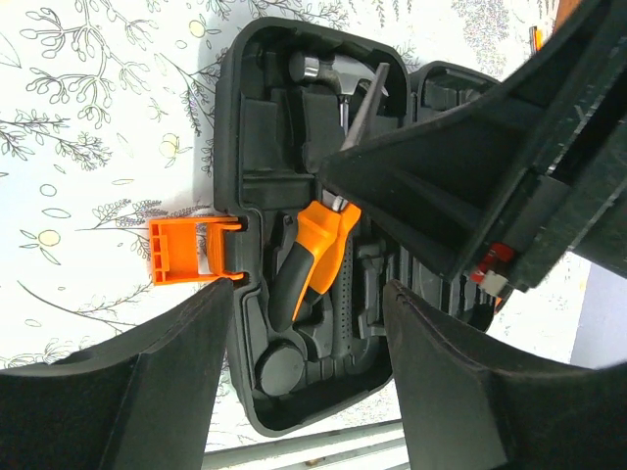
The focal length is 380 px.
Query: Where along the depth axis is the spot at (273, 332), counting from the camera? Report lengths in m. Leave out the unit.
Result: 0.24
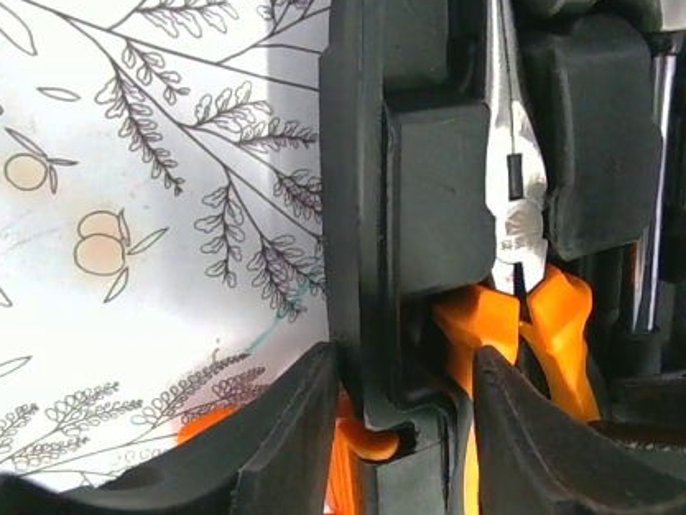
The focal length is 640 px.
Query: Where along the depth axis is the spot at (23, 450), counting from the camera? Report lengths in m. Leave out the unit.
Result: 0.14
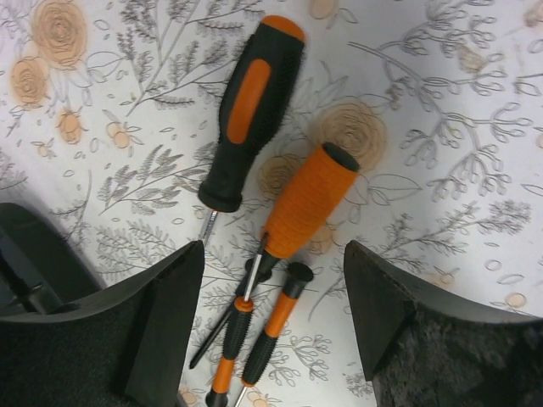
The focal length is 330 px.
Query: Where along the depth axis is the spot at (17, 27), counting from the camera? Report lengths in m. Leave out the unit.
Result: 0.20
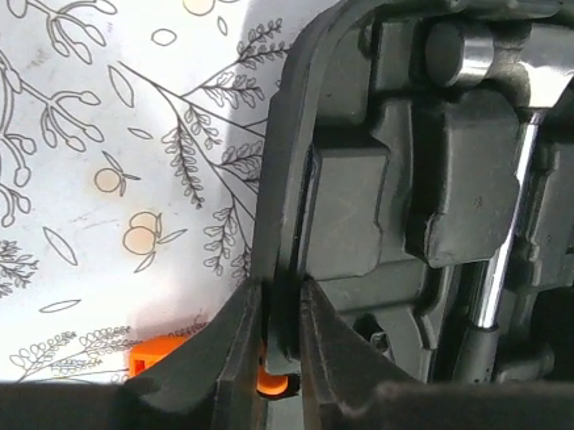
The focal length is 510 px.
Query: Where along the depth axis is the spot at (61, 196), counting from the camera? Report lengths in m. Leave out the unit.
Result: 0.14
